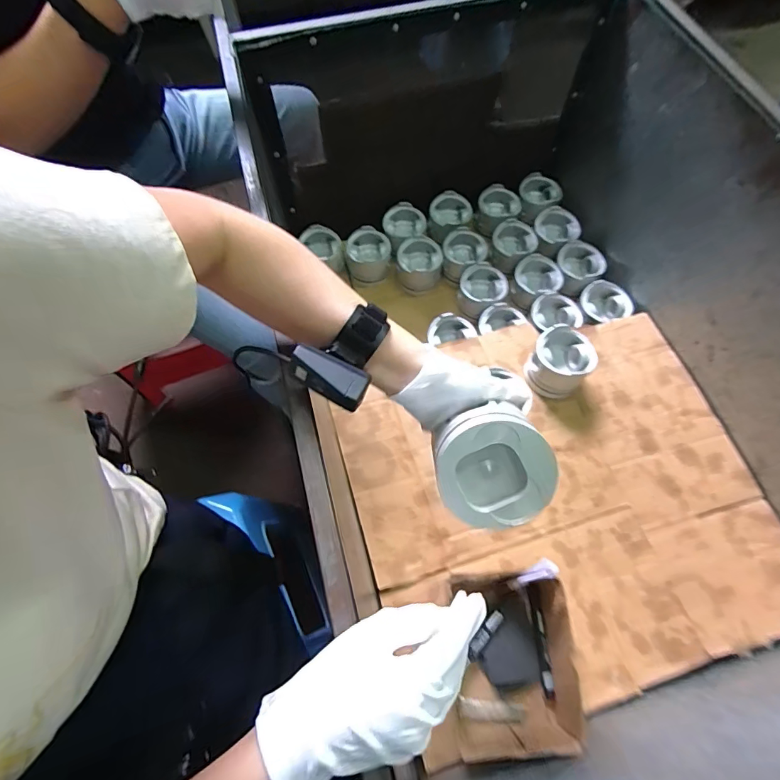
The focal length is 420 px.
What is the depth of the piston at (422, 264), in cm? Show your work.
Opposite edges: (419, 236), (419, 293)
True size ≈ 13.8 cm
Size in the image = 293 - 236 = 57 px
Depth = focal length · true size / size in the image = 420 · 13.8 / 57 = 101.7 cm
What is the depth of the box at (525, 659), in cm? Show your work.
Opposite edges: (540, 561), (551, 756)
True size ≈ 27.7 cm
Size in the image = √((551 - 540)² + (756 - 561)²) = 195 px
Depth = focal length · true size / size in the image = 420 · 27.7 / 195 = 59.7 cm
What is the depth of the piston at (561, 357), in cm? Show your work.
Opposite edges: (583, 334), (534, 392)
True size ≈ 14.4 cm
Size in the image = √((583 - 534)² + (392 - 334)²) = 76 px
Depth = focal length · true size / size in the image = 420 · 14.4 / 76 = 79.6 cm
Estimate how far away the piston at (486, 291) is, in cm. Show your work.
Opposite edges: (476, 263), (476, 321)
True size ≈ 13.2 cm
Size in the image = 321 - 263 = 58 px
Depth = focal length · true size / size in the image = 420 · 13.2 / 58 = 95.6 cm
